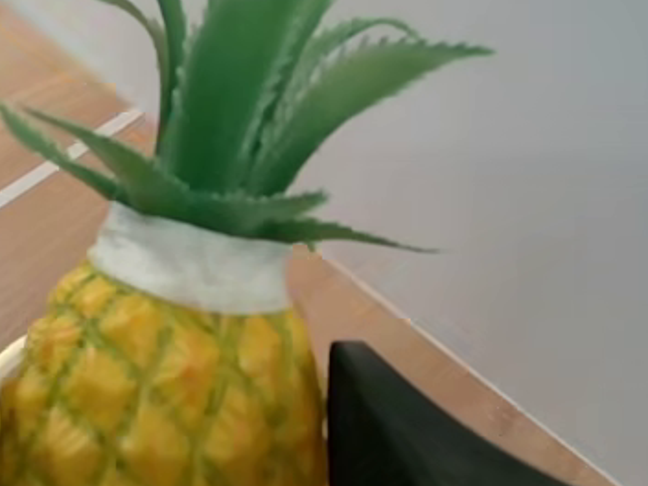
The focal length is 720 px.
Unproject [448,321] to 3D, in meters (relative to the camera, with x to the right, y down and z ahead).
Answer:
(0.075, 0.047, 0.457)

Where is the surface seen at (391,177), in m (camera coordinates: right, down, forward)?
(0.037, -0.037, 0.409)

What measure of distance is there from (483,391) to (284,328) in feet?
1.230

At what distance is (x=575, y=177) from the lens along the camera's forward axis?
0.330m

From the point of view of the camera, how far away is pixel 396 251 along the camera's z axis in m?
0.446

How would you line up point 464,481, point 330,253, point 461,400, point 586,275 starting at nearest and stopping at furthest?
point 464,481
point 586,275
point 461,400
point 330,253

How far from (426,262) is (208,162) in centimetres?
34.0

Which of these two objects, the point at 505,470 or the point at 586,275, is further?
the point at 586,275

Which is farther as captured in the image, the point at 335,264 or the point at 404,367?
the point at 335,264

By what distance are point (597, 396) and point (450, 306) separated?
9.1 centimetres

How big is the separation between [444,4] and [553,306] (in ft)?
0.560

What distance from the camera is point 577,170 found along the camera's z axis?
0.327 metres

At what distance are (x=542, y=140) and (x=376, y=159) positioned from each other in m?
0.103

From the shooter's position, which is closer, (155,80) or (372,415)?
(372,415)

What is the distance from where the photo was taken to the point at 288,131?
0.108 m

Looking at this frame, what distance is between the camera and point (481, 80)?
1.077 feet

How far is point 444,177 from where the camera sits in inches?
15.05

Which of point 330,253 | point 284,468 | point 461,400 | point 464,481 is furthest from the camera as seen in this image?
point 330,253

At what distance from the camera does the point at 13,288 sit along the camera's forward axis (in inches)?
17.03

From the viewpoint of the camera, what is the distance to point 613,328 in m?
0.374

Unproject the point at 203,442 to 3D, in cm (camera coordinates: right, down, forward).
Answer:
(-1.7, 2.8, 10.3)

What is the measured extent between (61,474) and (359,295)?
1.287 feet

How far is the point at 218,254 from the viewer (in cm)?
10.8
